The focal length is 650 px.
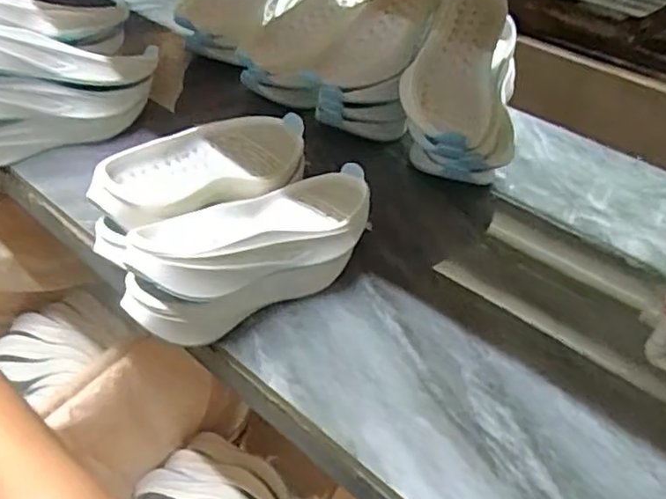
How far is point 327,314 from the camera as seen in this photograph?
1.939 feet

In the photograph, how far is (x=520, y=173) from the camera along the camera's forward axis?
0.808 m

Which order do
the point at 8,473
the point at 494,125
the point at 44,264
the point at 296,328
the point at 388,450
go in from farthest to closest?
the point at 44,264 → the point at 494,125 → the point at 296,328 → the point at 388,450 → the point at 8,473

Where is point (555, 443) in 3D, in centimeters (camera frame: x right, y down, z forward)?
(16.6, 14.6, 51.2)

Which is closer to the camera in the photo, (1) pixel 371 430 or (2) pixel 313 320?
(1) pixel 371 430

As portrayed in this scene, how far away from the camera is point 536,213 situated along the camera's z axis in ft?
2.543

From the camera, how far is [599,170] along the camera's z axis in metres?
0.859

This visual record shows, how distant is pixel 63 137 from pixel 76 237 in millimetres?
148

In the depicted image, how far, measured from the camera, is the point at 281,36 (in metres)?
0.917

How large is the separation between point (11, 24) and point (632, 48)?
56.63 inches

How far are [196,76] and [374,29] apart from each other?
0.990 feet

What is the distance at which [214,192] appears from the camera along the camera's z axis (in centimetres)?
60.7

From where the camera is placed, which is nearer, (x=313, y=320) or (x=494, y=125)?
(x=313, y=320)

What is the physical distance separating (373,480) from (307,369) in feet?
0.337

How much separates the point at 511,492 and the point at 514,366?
12.0 centimetres

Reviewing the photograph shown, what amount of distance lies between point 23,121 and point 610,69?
1394 millimetres

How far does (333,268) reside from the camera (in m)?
0.592

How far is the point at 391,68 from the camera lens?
77.9 centimetres

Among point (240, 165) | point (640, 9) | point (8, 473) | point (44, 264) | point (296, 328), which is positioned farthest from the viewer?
point (640, 9)

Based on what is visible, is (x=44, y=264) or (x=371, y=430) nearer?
(x=371, y=430)

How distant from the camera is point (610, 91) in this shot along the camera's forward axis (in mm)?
1633

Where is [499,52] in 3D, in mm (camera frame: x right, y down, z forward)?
(200, -240, 793)

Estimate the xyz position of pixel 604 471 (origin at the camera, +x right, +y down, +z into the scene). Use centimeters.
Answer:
(19.7, 16.1, 50.0)
